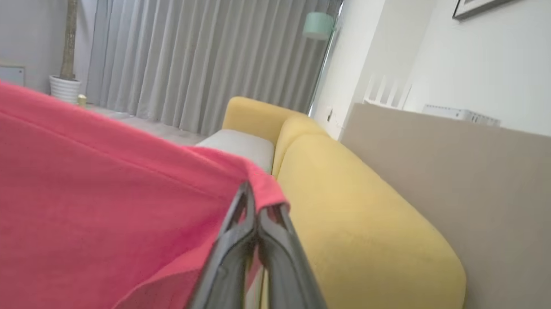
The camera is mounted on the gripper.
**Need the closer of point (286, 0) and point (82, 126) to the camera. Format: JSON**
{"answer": "point (82, 126)"}

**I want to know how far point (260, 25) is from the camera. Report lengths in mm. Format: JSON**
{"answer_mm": 3513}

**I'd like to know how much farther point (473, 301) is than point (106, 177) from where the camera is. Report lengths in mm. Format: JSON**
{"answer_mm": 364}

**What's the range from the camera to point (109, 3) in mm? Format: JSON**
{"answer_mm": 3420}

